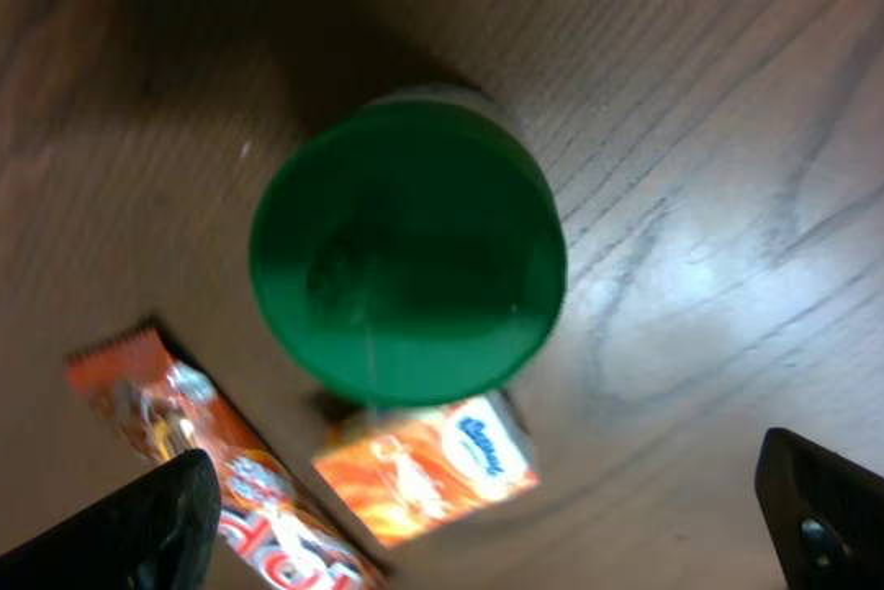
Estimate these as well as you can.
What's the depth to the small packet seen at [151, 395] in inches?
Answer:
That's 8.2 inches.
What's the depth to the green lid seen at [406, 253] in inches?
Answer:
That's 4.3 inches.
quick check: the green lid seen at [406, 253] left or right of the tool tip
Answer:
I'm going with left.
Identify whether the small packet seen at [151, 395] is left or right of the gripper in the image.
Answer:
From what I can see, left.
How far should the fingers shift up or down, in the wrist frame, to be in line with the green lid seen at [406, 253] in inches?
Answer:
Just 1.3 inches up.
